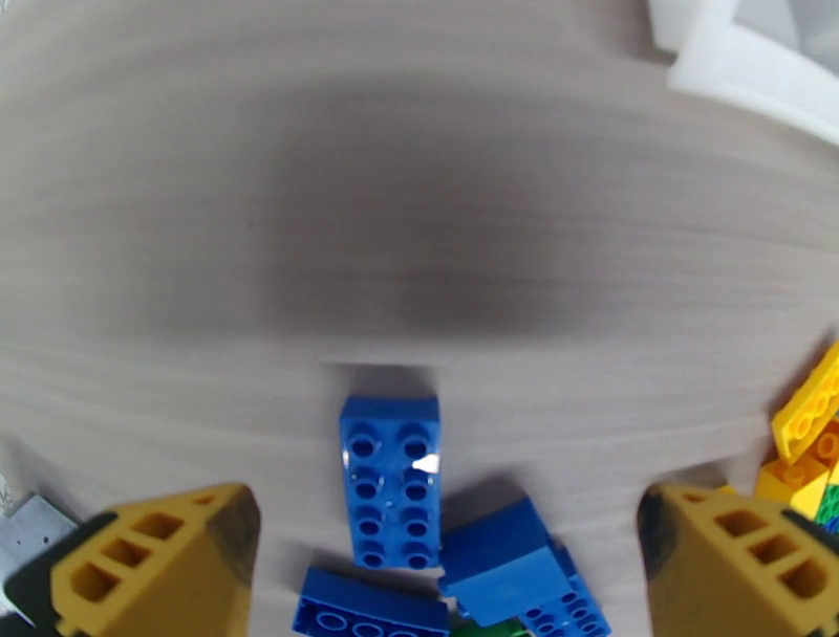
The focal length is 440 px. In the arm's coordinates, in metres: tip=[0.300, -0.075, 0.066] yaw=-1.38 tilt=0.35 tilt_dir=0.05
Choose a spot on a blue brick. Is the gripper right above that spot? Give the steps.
Blue brick: pixel (388, 434)
Going straight down, the gripper lands at: (438, 446)
Offset right in the picture ≈ -0.015 m
Offset up in the picture ≈ 0.004 m
Picture right, in the arm's axes = (cos(yaw), sin(yaw)) = (cos(-1.38), sin(-1.38)) = (0.190, -0.982)
Picture up, in the arm's axes = (-sin(yaw), cos(yaw)) = (0.982, 0.190)
Move = offset right · picture right + offset up · picture up = -0.015 · (0.190, -0.982) + 0.004 · (0.982, 0.190) = (0.001, 0.015) m
New position = tip + move = (0.300, -0.075) + (0.001, 0.015) = (0.301, -0.060) m
Length of the move = √(0.001² + 0.015²) = 0.015 m
Lined up (within 0.02 m)? 0.015 < 0.02, so yes
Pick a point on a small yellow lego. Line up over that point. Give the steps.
Small yellow lego: pixel (791, 427)
Going straight down, the gripper lands at: (438, 446)
Offset right in the picture ≈ 0.172 m
Offset up in the picture ≈ -0.018 m (as if seen from straight overhead; perspective puts the point's pixel above the landing spot)
Picture right, in the arm's axes = (cos(yaw), sin(yaw)) = (cos(-1.38), sin(-1.38)) = (0.190, -0.982)
Picture up, in the arm's axes = (-sin(yaw), cos(yaw)) = (0.982, 0.190)
Move = offset right · picture right + offset up · picture up = 0.172 · (0.190, -0.982) + (-0.018) · (0.982, 0.190) = (0.015, -0.172) m
New position = tip + move = (0.300, -0.075) + (0.015, -0.172) = (0.315, -0.247) m
Length of the move = √(0.015² + (-0.172)²) = 0.173 m
Lined up before moving (within 0.02 m)? 0.173 ≥ 0.02, so no
